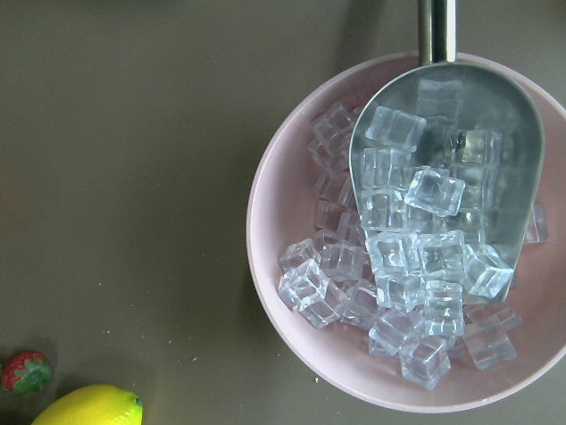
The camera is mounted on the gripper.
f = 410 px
Query: How far away does the pink bowl @ 292,169 sit from the point where this was shot?
a: 274 millimetres b: 465 millimetres
Result: a
Query: What's the distance between the spot at 426,211 and the spot at 345,33?
a: 368 millimetres b: 38 millimetres c: 81 millimetres d: 173 millimetres
Result: d
Query: From this vantage point, how far off is the spot at 545,191?
a: 142 millimetres b: 261 millimetres
Result: b
Query: How far is the spot at 147,383 from where the picture was taken?
a: 336 millimetres b: 201 millimetres
Result: a
Query: How big is the depth gap between the spot at 345,33 and the spot at 372,334?
a: 132 millimetres b: 38 millimetres c: 21 millimetres d: 71 millimetres
Result: d
Query: Could you estimate how far the spot at 265,371 is from the camera?
a: 502 millimetres b: 1157 millimetres c: 762 millimetres d: 330 millimetres
Result: d
Query: From the camera, how far is the spot at 278,197?
a: 266 millimetres b: 146 millimetres
Result: a
Query: What's the depth of the spot at 426,211 in this frame?
a: 892 millimetres b: 1745 millimetres c: 456 millimetres d: 233 millimetres
Result: d
